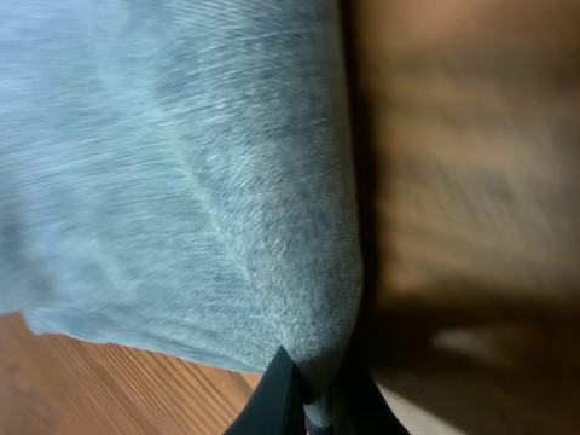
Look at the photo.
**Please tell me whether point (x=233, y=284) or point (x=396, y=52) is farther from the camera.**
Point (x=233, y=284) is further.

**Is point (x=53, y=21) more distant from the camera than 50 mm?**
Yes.

**Distance of point (x=396, y=52) relative to point (x=162, y=96) (millimetres)?**
It comes to 58 mm.

**What's the depth of point (x=361, y=195) in this frame (millimetres)?**
Roughly 86 mm from the viewpoint.

**Estimate the true distance between point (x=526, y=149) and point (x=388, y=193). Measure in millimetres.**
Around 27 mm, point to point.

